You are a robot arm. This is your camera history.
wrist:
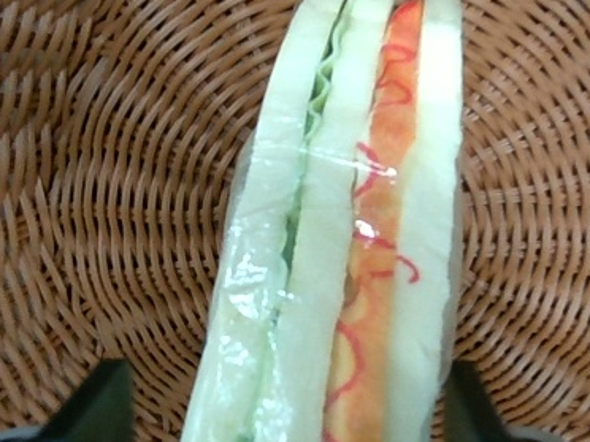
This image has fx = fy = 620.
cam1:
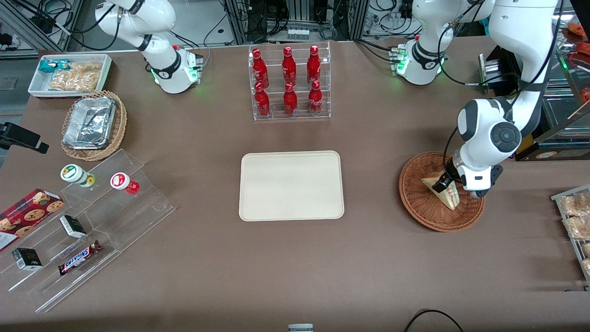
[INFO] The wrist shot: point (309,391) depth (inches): 4.8
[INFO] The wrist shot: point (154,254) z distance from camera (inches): 8.8
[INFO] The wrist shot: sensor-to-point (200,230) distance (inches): 8.7
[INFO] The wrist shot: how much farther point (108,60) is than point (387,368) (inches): 3.2
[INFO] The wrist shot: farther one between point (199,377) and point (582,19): point (582,19)
